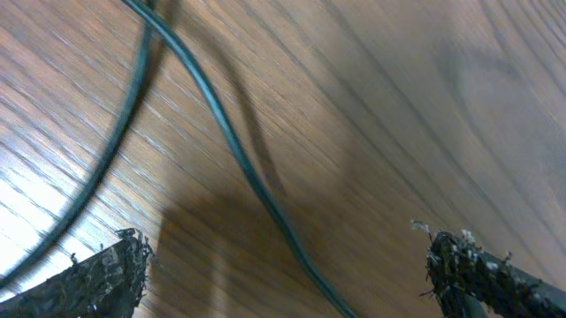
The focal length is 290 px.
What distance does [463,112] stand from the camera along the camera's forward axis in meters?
0.154

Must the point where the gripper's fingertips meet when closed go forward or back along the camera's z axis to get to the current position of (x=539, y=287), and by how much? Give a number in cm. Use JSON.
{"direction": "back", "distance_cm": 3.5}

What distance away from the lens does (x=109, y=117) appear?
0.108m

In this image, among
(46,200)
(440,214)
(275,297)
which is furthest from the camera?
(440,214)

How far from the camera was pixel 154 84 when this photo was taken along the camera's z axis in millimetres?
112

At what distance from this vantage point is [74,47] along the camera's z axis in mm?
106

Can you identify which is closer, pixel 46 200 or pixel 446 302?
pixel 446 302

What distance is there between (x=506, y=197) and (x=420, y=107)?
7.5 centimetres

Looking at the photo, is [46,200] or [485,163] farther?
[485,163]

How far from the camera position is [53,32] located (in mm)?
104

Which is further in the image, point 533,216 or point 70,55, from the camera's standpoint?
point 533,216

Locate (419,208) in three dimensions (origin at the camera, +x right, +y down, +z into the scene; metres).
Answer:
(0.070, 0.026, 0.144)

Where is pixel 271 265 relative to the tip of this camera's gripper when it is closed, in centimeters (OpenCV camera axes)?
(-0.3, 1.1, 2.8)

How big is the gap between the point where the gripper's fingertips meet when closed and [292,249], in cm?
3.1

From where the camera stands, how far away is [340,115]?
5.27 inches

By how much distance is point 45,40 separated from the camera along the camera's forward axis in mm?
103

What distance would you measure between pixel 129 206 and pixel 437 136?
0.484 feet

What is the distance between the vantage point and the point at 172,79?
4.50 inches

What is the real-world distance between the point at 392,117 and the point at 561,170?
12.2 centimetres

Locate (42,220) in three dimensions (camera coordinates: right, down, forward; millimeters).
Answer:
(-85, 22, 101)

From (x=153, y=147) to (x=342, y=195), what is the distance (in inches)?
3.31

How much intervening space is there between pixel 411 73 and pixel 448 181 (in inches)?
2.34

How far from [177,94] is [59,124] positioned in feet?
0.140

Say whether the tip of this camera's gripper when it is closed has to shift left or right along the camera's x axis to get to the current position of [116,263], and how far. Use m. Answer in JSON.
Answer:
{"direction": "left", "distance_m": 0.047}

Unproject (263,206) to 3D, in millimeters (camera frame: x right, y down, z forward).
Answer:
(-7, 21, 123)

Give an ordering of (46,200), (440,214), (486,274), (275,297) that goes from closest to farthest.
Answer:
1. (486,274)
2. (46,200)
3. (275,297)
4. (440,214)

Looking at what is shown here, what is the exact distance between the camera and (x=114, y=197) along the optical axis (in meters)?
0.108
